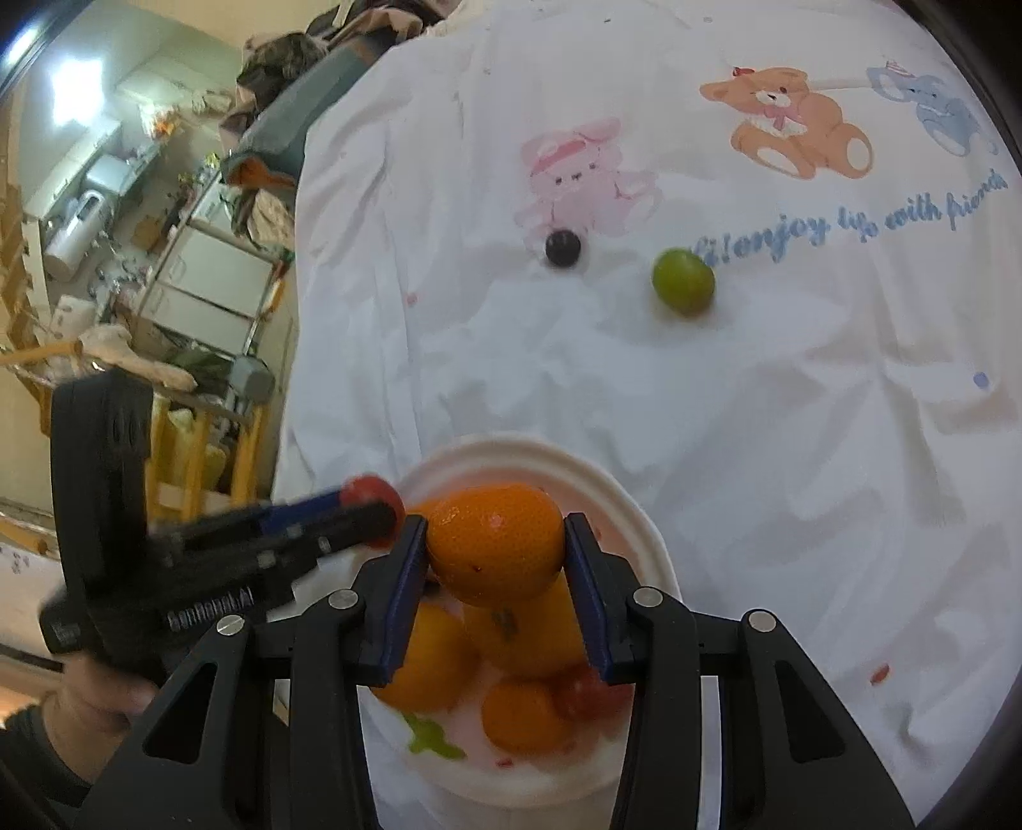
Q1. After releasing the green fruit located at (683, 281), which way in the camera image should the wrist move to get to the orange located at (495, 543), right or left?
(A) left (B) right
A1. A

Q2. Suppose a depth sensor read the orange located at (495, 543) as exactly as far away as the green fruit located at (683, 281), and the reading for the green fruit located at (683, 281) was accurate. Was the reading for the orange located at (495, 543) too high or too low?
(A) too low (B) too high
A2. B

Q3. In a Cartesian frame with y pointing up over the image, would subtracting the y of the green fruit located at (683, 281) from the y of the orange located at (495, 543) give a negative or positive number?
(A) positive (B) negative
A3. B

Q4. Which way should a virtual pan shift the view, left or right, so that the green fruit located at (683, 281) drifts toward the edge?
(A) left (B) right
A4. A

